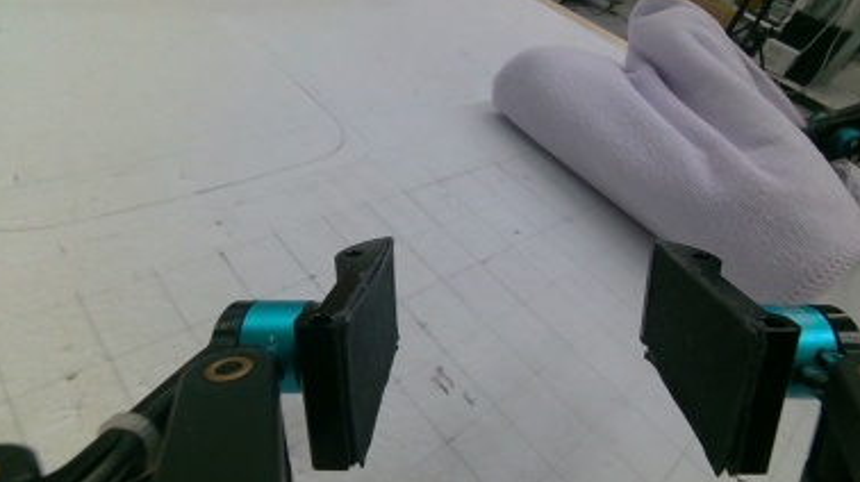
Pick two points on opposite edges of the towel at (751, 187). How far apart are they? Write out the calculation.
Real size ≈ 15.9 cm
Endpoints: (592, 53), (846, 267)
Size in pixels = sqrt((846 - 592)^2 + (267 - 53)^2) = 332 px
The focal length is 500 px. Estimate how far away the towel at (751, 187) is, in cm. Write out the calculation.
Depth = focal length * real size / size in pixels = 500 * 15.9 / 332 = 23.9 cm
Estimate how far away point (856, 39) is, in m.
2.729
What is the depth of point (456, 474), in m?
0.131
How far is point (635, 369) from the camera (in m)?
0.175
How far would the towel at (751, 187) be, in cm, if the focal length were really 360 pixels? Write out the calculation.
Depth = focal length * real size / size in pixels = 360 * 15.9 / 332 = 17.2 cm
